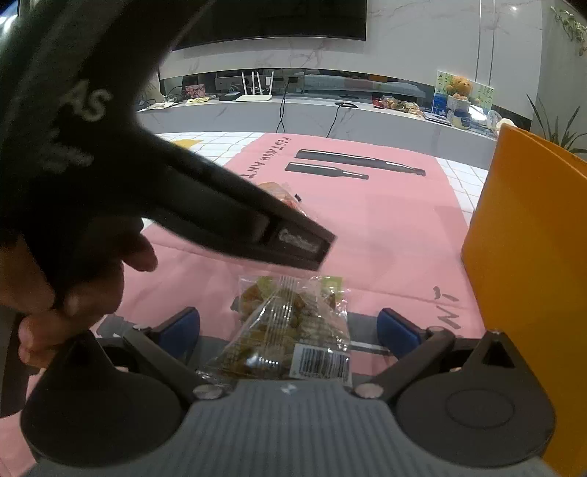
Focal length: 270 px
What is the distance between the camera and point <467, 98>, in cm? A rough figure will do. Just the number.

112

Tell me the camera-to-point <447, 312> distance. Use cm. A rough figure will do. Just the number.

15

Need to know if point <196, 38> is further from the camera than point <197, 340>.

yes

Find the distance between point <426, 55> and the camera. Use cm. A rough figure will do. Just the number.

112

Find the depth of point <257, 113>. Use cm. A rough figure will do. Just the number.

134

